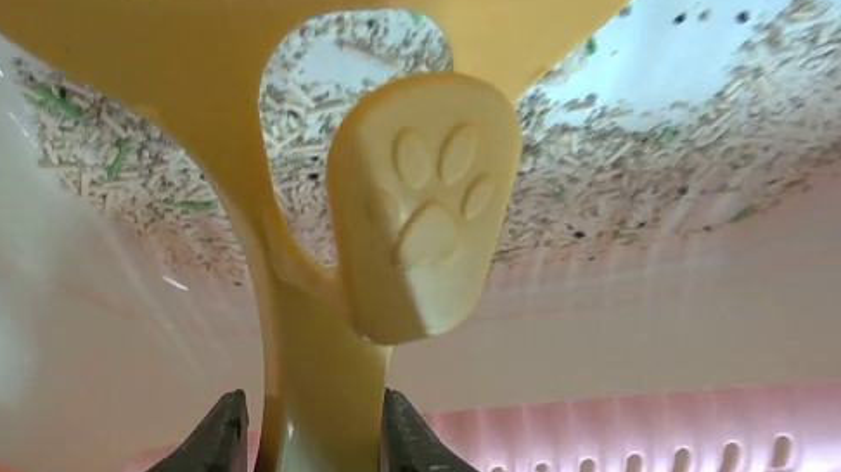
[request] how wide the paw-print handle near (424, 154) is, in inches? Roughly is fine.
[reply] 1 in
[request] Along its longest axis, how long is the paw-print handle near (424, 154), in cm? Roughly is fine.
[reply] 4 cm
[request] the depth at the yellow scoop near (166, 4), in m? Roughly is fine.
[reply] 0.08 m
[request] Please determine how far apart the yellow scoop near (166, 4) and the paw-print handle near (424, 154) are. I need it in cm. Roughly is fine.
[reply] 3 cm
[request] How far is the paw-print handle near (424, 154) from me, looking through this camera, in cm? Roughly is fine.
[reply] 8 cm
